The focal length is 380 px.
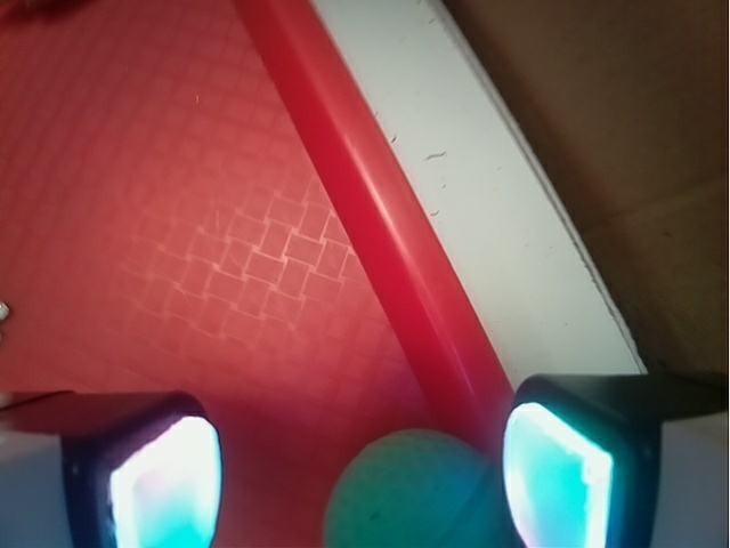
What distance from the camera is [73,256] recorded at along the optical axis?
110 mm

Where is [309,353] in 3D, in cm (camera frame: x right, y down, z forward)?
(-1.1, 2.1, 10.9)

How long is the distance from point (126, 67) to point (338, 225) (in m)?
0.089

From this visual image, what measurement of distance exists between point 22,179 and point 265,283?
87 millimetres

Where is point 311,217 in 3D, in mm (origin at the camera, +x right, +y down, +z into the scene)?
(-11, -19, 115)

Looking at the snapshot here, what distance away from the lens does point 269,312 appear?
0.110 m

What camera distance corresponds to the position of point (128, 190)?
0.372ft

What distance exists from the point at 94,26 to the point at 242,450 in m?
0.149

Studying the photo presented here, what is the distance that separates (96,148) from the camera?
114mm

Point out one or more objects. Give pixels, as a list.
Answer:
- green ball [408, 491]

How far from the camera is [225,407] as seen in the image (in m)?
0.106

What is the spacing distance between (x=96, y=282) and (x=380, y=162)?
0.090m

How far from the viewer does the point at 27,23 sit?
11.9 cm

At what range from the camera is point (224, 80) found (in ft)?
0.390

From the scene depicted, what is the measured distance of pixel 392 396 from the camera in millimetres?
108
